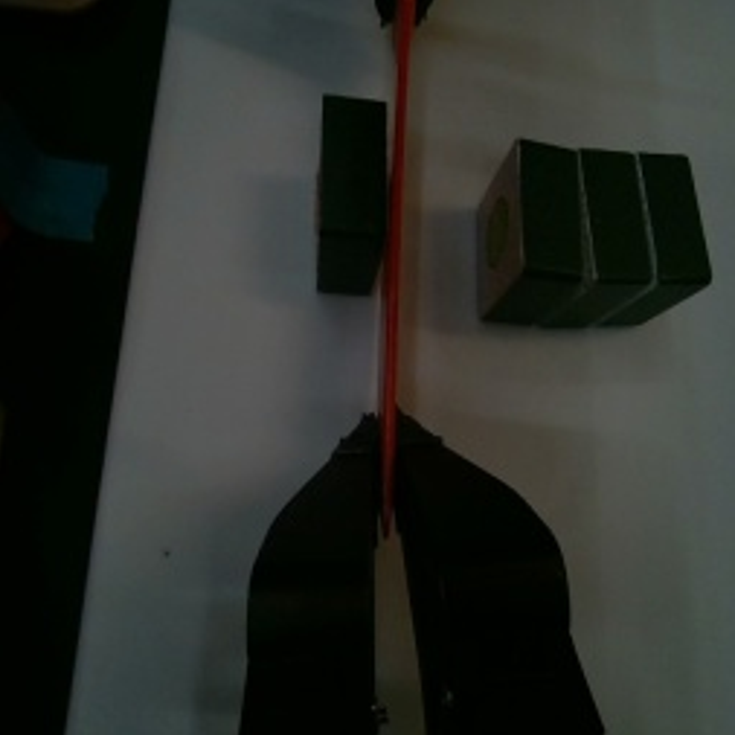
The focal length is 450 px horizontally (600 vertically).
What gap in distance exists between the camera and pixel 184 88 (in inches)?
6.76

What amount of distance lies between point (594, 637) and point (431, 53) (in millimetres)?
178

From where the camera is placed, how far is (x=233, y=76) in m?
0.17

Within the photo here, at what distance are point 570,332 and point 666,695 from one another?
0.10 meters

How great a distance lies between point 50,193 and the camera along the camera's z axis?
15.8 centimetres

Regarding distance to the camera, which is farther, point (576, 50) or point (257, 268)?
point (576, 50)

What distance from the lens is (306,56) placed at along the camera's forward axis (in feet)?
0.59

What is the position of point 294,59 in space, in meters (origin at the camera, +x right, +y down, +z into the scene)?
(-0.029, -0.093, 0.179)

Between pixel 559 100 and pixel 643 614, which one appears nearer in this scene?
pixel 643 614

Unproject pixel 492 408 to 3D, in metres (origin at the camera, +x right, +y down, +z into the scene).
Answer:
(0.045, 0.011, 0.159)

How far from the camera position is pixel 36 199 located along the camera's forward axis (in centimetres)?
15.6

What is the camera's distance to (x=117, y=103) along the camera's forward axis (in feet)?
0.55

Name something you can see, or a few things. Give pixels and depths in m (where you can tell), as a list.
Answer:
- three-block sushi chunk (594, 233): 0.138 m
- white cutting board (230, 373): 0.152 m
- red knife (396, 257)

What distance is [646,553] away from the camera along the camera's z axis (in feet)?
0.51

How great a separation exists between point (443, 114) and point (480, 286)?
5.8 centimetres

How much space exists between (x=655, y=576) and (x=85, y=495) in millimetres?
191

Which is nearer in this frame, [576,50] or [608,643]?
[608,643]

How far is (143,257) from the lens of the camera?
157 mm
